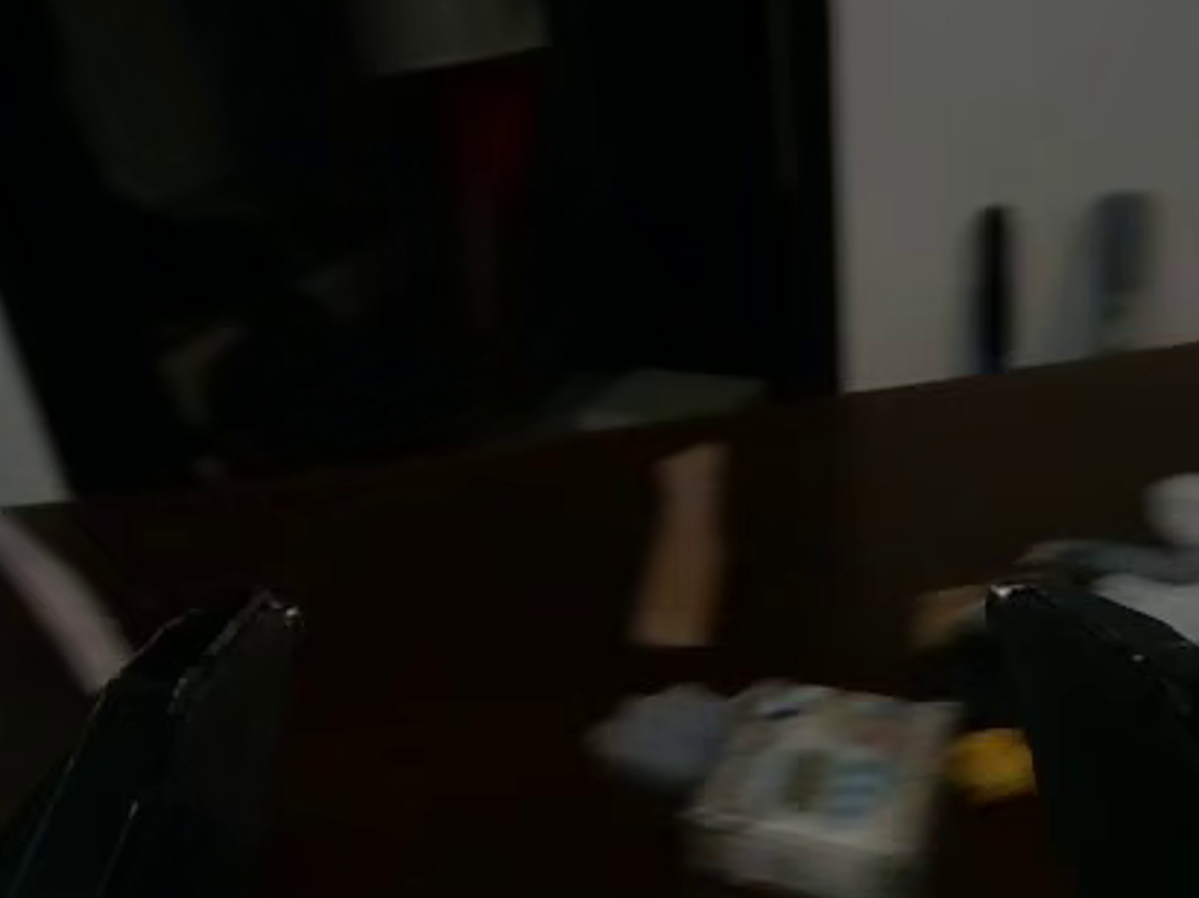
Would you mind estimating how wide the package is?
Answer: 6.9 centimeters.
